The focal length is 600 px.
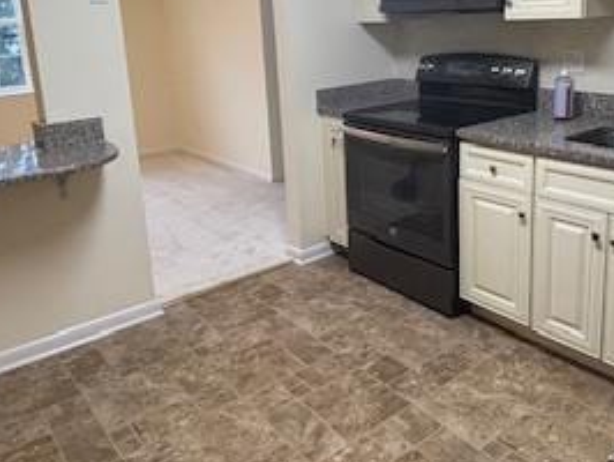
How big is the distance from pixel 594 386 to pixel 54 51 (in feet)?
8.56

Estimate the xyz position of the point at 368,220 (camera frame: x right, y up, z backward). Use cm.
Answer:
(34, 8, -323)

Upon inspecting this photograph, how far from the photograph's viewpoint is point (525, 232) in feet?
8.01

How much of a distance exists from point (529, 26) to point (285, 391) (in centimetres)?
207

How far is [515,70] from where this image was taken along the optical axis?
9.38 feet

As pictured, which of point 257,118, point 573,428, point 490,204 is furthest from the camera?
point 257,118

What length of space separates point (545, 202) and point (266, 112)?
3.37 meters

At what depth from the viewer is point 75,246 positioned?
2886 millimetres

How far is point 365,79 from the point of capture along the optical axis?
11.7ft

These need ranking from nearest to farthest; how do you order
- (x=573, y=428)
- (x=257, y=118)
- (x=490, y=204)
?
(x=573, y=428) < (x=490, y=204) < (x=257, y=118)

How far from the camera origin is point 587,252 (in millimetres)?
2244

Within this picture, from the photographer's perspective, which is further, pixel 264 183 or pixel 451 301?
pixel 264 183

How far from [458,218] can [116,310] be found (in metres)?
1.71

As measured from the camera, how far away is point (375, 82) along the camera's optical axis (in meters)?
3.60

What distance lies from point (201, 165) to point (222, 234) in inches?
87.7

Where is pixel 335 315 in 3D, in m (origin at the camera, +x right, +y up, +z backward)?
(0.16, -0.39, -3.02)

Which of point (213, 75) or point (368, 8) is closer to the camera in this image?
point (368, 8)

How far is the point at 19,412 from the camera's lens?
2522mm

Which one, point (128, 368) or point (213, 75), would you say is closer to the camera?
point (128, 368)

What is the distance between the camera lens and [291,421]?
2.32 m

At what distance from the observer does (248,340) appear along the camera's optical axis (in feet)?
9.45

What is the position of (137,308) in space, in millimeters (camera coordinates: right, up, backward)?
(-823, -354, -3114)

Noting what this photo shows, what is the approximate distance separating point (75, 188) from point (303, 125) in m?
1.25
